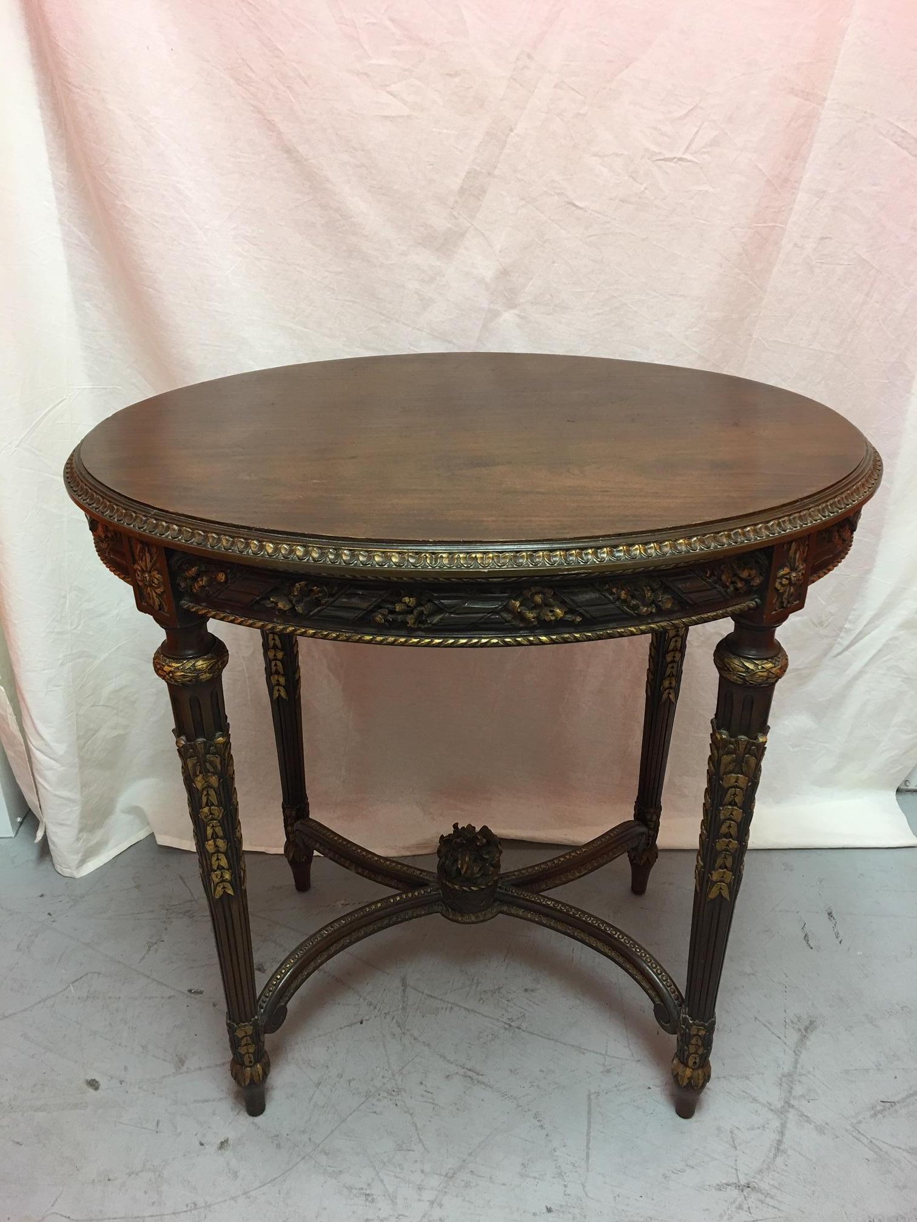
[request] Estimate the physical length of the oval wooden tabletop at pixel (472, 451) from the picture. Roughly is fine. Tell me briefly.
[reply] Roughly 0.9 metres.
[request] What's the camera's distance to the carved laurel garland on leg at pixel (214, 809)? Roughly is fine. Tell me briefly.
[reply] I'd estimate 1.6 metres.
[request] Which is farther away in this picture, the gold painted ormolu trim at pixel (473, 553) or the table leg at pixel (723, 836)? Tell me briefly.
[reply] The table leg lies farther out.
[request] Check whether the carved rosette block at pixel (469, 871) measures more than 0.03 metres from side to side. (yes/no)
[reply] Yes.
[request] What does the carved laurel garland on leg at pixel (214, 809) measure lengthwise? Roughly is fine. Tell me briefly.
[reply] Somewhere around 0.2 metres.
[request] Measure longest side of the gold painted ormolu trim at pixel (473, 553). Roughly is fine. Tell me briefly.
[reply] I'd guess 0.7 metres.
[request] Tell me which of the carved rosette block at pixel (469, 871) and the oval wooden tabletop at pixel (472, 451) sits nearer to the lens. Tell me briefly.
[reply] Should be the oval wooden tabletop.
